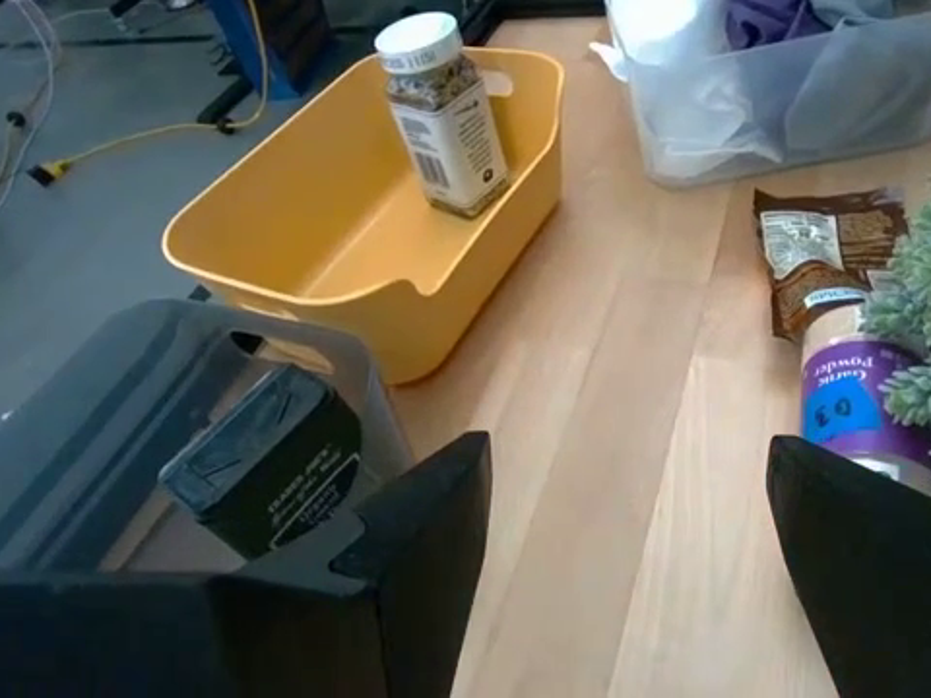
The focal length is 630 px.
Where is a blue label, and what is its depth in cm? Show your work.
Location: (842, 408)
Endpoints: (804, 417), (874, 400)
Size in pixels = √((874 − 804)² + (417 − 400)²) = 72 px
Real size ≈ 2.4 cm
Depth = focal length × real size / size in pixels = 630 × 2.4 / 72 = 21.0 cm
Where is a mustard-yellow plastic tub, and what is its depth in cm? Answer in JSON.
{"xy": [311, 235], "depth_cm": 37.6}
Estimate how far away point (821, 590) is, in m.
0.086
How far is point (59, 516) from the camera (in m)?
0.271
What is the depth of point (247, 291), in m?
0.271
